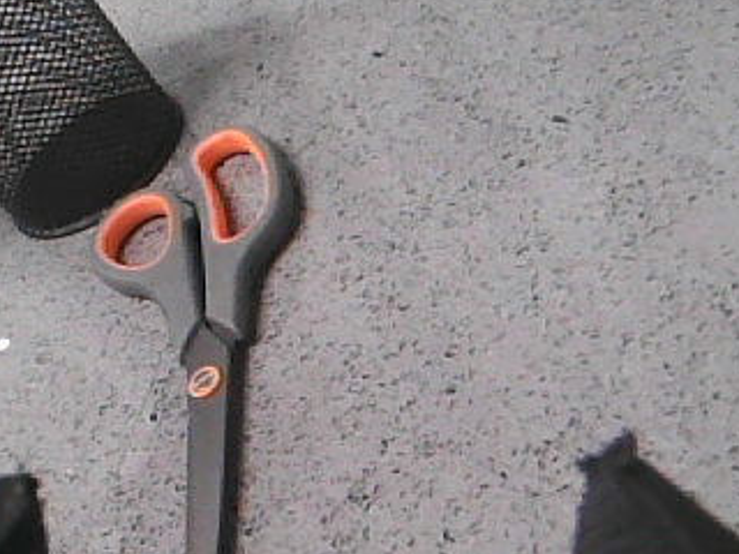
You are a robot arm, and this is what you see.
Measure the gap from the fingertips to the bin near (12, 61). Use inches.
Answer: Roughly 12.4 inches.
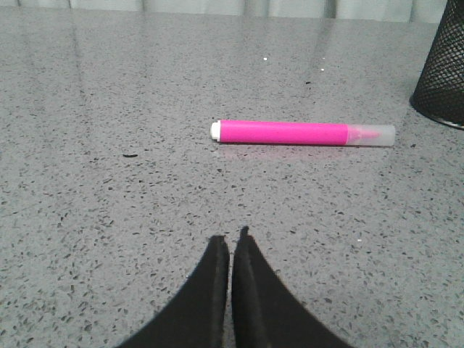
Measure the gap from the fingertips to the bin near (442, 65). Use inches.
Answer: Roughly 10.9 inches.
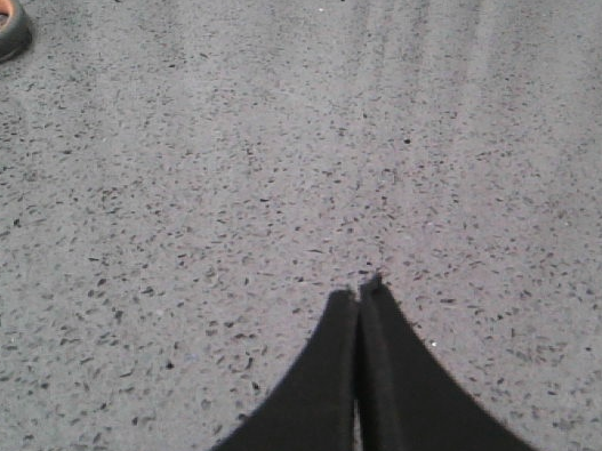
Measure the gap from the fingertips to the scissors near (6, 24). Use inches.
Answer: Roughly 10.8 inches.
